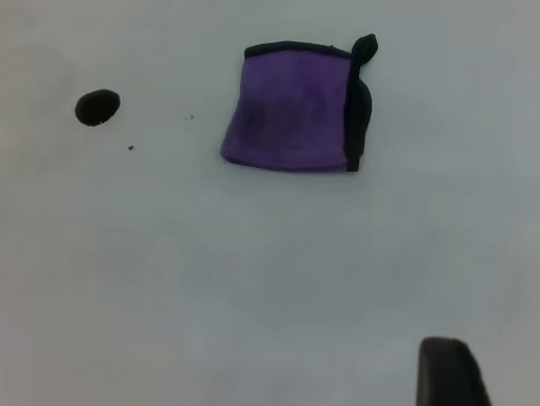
Estimate how far from the lens pixel (442, 181) is. A rough figure will do.
=> 55 centimetres, roughly.
Any idea how far pixel (422, 303) is from pixel (95, 329)? A rough figure will do.
=> About 23 centimetres.
Given 100 centimetres, is pixel (422, 303) nearer the camera than that? Answer yes or no.
=> Yes
